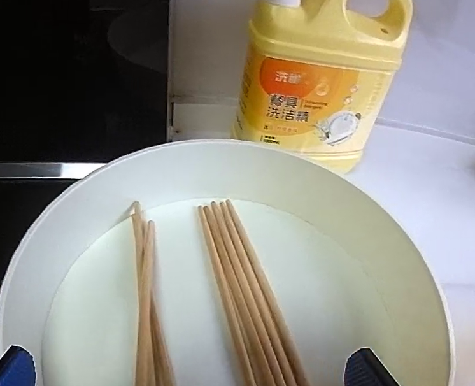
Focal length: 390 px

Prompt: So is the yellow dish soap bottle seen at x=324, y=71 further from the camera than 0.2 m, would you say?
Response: Yes

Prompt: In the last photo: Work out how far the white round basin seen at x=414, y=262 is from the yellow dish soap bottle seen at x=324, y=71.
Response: 0.166 m

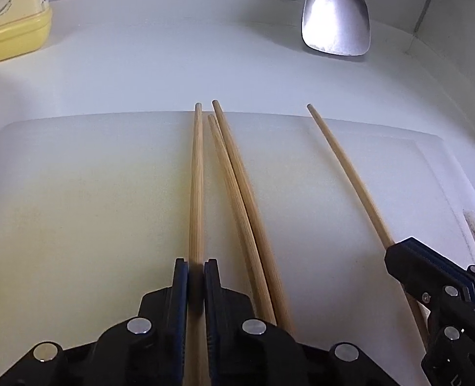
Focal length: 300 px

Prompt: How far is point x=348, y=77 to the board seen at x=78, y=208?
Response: 0.296 m

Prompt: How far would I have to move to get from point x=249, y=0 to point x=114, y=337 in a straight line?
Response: 0.381 m

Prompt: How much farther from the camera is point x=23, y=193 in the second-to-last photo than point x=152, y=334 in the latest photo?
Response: 0.276 m

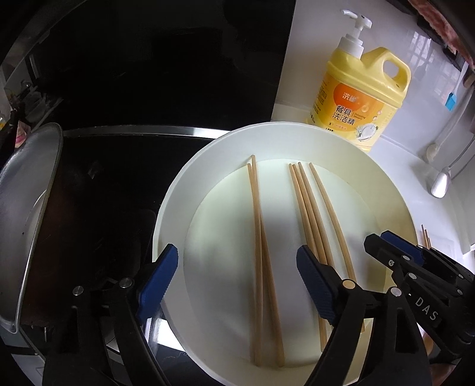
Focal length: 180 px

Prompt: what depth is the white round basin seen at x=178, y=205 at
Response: 0.156 m

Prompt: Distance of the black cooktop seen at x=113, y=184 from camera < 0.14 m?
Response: No

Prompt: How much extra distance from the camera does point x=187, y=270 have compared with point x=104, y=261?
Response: 0.043 m

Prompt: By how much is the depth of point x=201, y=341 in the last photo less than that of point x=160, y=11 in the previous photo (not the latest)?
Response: 0.196 m

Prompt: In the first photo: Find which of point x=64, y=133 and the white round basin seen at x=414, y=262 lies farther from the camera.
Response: Point x=64, y=133

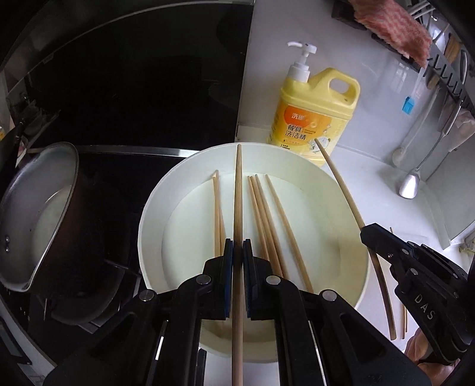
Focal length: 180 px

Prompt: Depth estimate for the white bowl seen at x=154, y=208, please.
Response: 0.203 m

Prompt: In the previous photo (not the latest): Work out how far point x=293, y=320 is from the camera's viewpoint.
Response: 0.146 m

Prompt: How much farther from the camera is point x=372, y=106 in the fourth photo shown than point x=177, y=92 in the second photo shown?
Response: 0.067 m

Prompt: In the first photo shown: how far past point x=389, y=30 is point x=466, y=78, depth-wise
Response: 0.110 m

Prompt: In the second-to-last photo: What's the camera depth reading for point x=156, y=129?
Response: 0.290 m

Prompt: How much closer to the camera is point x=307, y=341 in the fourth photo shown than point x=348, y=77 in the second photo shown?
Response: 0.259 m

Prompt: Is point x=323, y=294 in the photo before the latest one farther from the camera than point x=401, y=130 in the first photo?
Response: No

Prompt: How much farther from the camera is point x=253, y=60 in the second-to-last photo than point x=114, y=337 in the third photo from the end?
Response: 0.113 m

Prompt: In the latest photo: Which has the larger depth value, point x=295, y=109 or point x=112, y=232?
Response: Point x=295, y=109

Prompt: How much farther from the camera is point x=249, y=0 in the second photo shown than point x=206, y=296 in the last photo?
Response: 0.251 m

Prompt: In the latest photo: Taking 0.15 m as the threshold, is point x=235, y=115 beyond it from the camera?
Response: Yes

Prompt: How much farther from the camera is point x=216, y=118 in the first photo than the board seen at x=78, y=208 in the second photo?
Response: 0.292 m

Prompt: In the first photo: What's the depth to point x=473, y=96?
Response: 0.433 m

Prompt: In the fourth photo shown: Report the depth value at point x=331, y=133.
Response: 0.288 m

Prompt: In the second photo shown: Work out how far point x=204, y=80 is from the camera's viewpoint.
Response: 0.242 m

